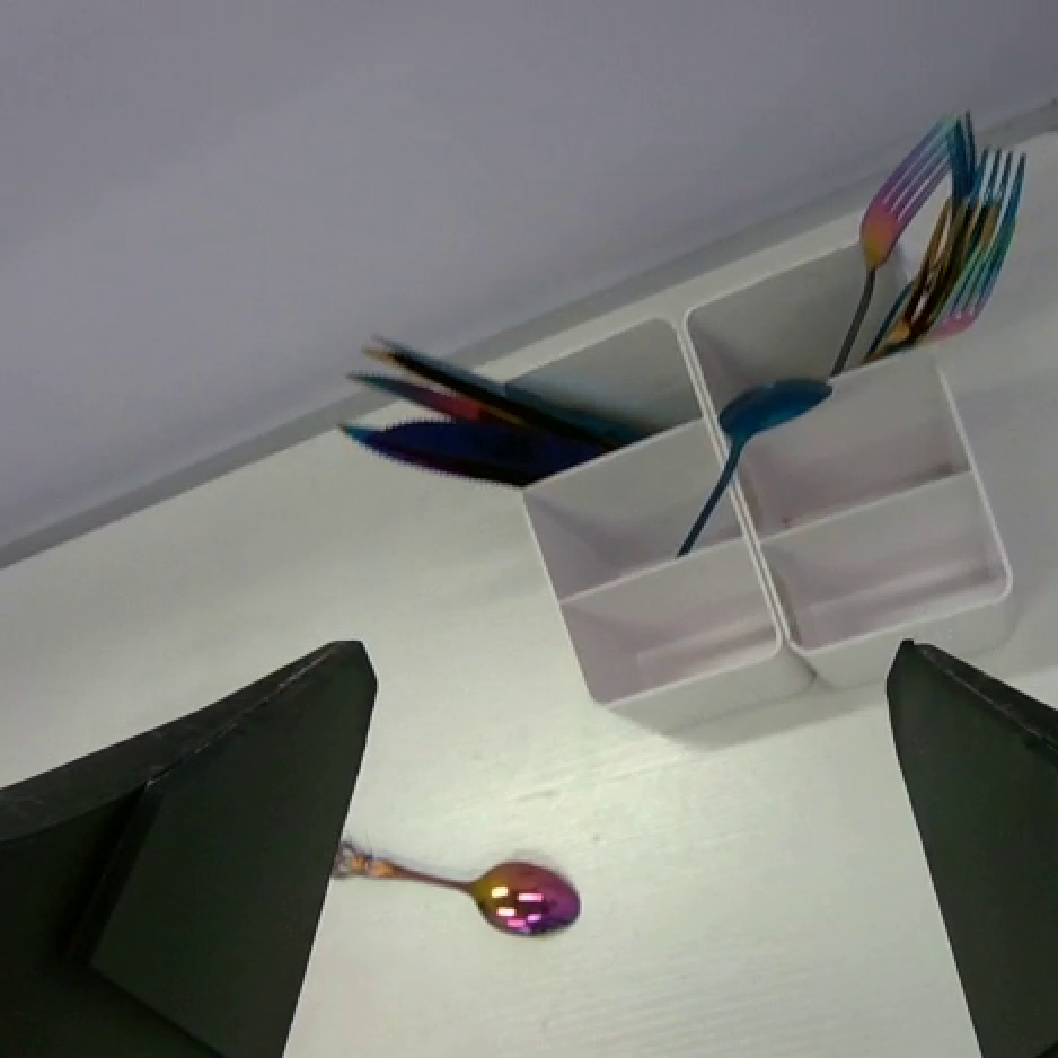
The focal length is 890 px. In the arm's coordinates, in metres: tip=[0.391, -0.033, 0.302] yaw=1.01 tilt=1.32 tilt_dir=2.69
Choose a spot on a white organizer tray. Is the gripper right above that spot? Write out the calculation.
White organizer tray: at (853, 542)
Spot straight below the gripper: (881, 847)
Offset right in the image ~ 0.011 m (measured parallel to the ground, though from here the point appears left of the landing spot)
Offset up in the image ~ 0.122 m
Image right, in the arm's axes = (cos(yaw), sin(yaw)) = (cos(1.01), sin(1.01)) = (0.532, 0.847)
Image up, in the arm's axes = (-sin(yaw), cos(yaw)) = (-0.847, 0.532)
Move = offset right * image right + offset up * image up = 0.011 * (0.532, 0.847) + 0.122 * (-0.847, 0.532) = (-0.097, 0.074) m
Goal = tip + move = (0.391, -0.033) + (-0.097, 0.074) = (0.294, 0.041) m
Distance to move = sqrt((-0.097)**2 + 0.074**2) = 0.122 m
Lined up (within 0.02 m)? 0.122 >= 0.02, so no
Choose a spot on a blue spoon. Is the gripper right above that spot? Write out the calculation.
Blue spoon: at (774, 404)
Spot straight below the gripper: (881, 847)
Offset right in the image ~ -0.003 m
Offset up in the image ~ 0.152 m
Image right, in the arm's axes = (cos(yaw), sin(yaw)) = (cos(1.01), sin(1.01)) = (0.532, 0.847)
Image up, in the arm's axes = (-sin(yaw), cos(yaw)) = (-0.847, 0.532)
Move = offset right * image right + offset up * image up = -0.003 * (0.532, 0.847) + 0.152 * (-0.847, 0.532) = (-0.130, 0.078) m
Goal = tip + move = (0.391, -0.033) + (-0.130, 0.078) = (0.261, 0.045) m
Distance to move = sqrt((-0.130)**2 + 0.078**2) = 0.152 m
Lined up (within 0.02 m)? 0.152 >= 0.02, so no
